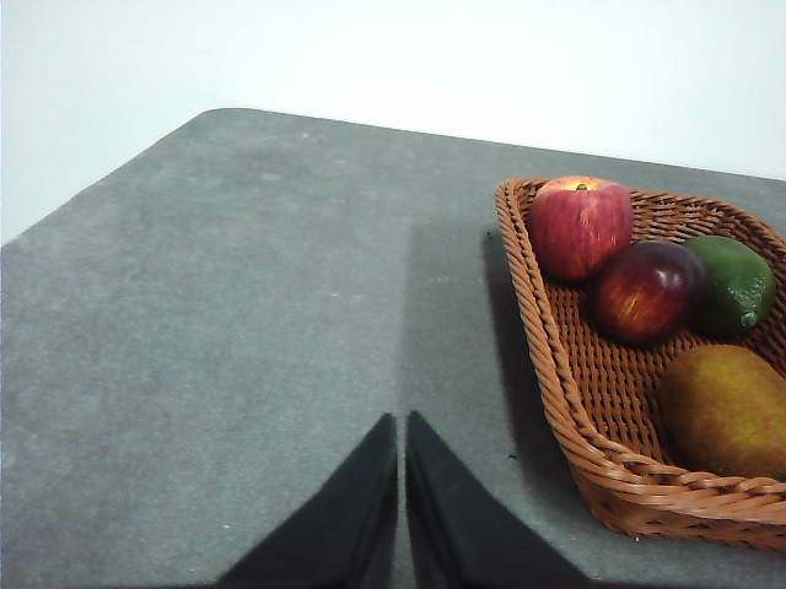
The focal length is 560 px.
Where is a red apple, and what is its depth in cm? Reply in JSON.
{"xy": [580, 214], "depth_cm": 35.9}
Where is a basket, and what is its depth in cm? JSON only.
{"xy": [598, 383], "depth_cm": 31.1}
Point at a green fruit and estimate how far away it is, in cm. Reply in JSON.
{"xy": [741, 281], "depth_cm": 33.4}
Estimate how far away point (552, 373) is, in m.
0.233
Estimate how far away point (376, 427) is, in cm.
11.5
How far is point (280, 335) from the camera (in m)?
0.329
